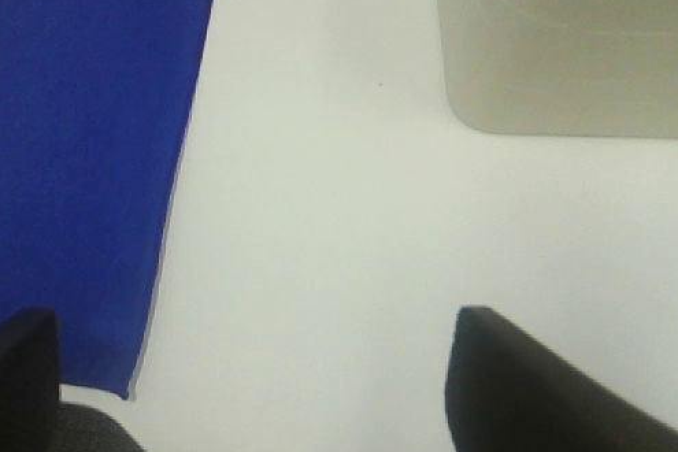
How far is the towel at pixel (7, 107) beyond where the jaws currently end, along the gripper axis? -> around 0.384 meters
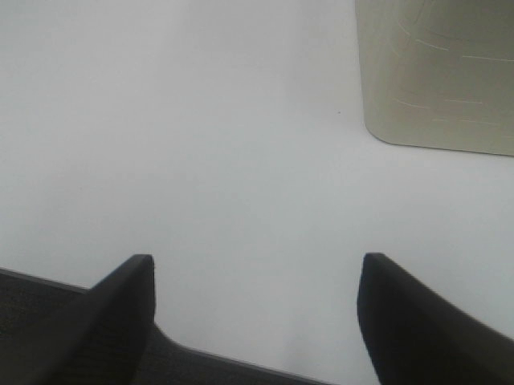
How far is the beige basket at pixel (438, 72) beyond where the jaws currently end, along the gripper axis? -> around 0.248 meters
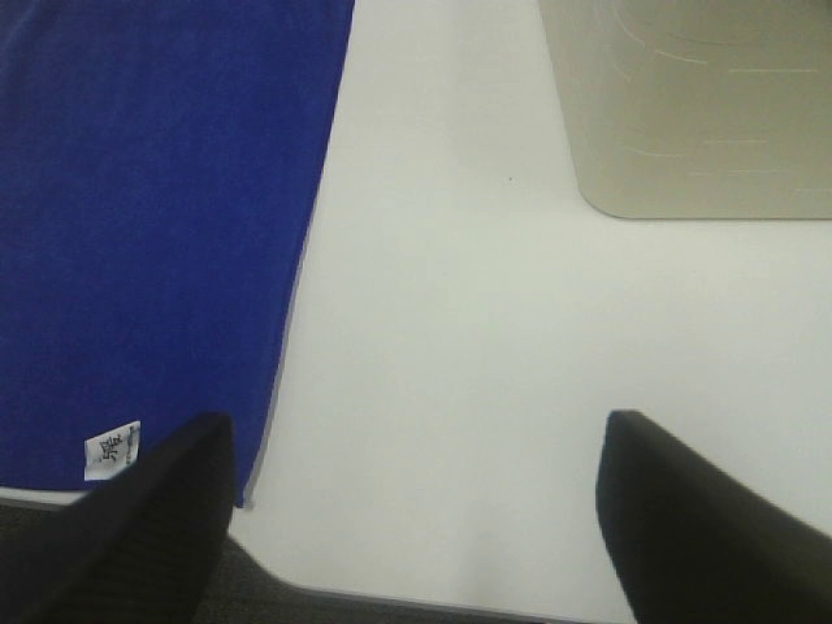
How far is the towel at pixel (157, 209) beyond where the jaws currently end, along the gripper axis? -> around 0.329 meters
